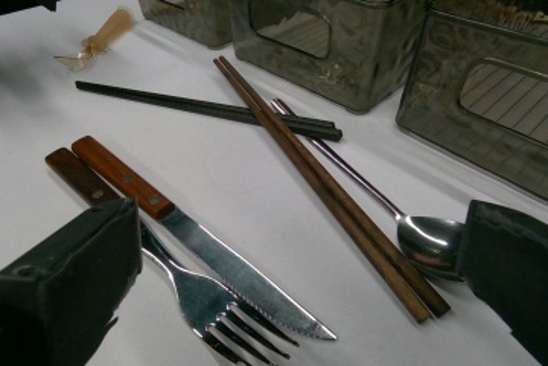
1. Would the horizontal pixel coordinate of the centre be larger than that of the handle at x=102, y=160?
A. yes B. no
A
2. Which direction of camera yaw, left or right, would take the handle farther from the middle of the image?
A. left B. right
B
